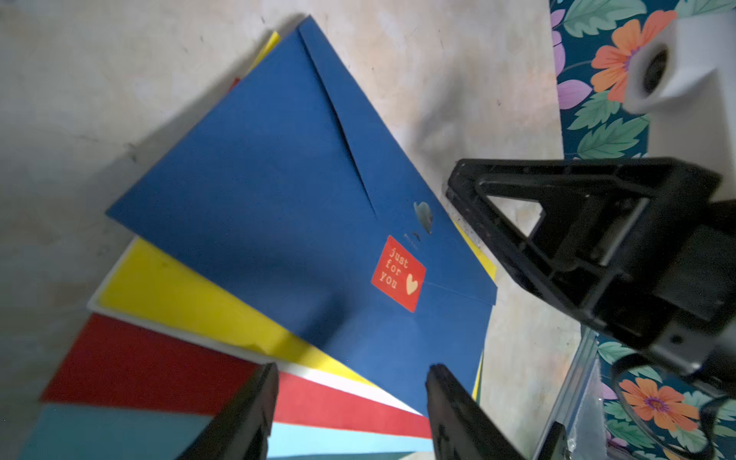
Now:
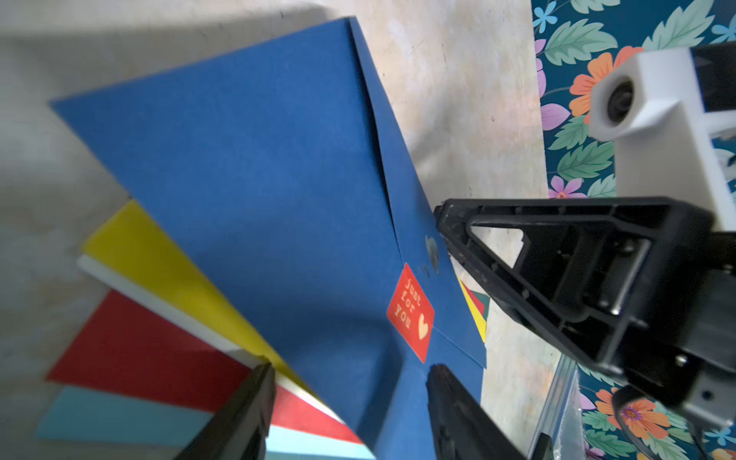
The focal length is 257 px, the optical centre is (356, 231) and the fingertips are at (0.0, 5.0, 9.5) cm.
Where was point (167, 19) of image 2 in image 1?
[151, 37]
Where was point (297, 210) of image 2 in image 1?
[283, 211]
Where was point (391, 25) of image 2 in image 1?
[380, 16]
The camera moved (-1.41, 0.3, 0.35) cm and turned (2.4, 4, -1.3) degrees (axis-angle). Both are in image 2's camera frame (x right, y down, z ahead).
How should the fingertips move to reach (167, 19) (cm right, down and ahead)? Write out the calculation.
Same point in image 1: (151, 37)
Lens distortion: small
Corrected for the turn = (151, 37) rotated by (-2.4, -4, 1.3) degrees = (132, 38)
Shift in x = 132 - 167 = -35 px
Pixels from centre = 132 - 356 = -224 px
Depth = (focal length * move right - pixels from centre * move ahead) / shift = (257 * (-1.41) - (-224) * 0.35) / (-35) = (-362.37 - (-78.4)) / (-35) = -283.97 / (-35) = 8.1 cm
Right of the camera: about -6.0 cm
Down from the camera: about -6.3 cm
Offset = (right, down, depth) - fingertips = (-6.0, -6.3, 8.1) - (0.0, 5.0, 9.5) = (-6.0, -11.3, -1.4) cm
Between the fingers? no
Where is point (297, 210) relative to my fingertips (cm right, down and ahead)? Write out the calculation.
Same point in image 1: (283, 211)
Lens distortion: small
Corrected for the turn = (283, 211) rotated by (-2.4, -4, 1.3) degrees = (264, 220)
Shift in x = 264 - 297 = -33 px
Pixels from centre = 264 - 356 = -92 px
Depth = (focal length * move right - pixels from centre * move ahead) / shift = (257 * (-1.41) - (-92) * 0.35) / (-33) = (-362.37 - (-32.2)) / (-33) = -330.17 / (-33) = 10.0 cm
Right of the camera = (x - centre x) * depth / focal length = (297 - 356) * 10.0 / 257 = -2.3 cm
Down from the camera = (y - centre y) * depth / focal length = (210 - 231) * 10.0 / 257 = -0.8 cm
Offset = (right, down, depth) - fingertips = (-2.3, -0.8, 10.0) - (0.0, 5.0, 9.5) = (-2.3, -5.8, 0.5) cm
Between the fingers? no
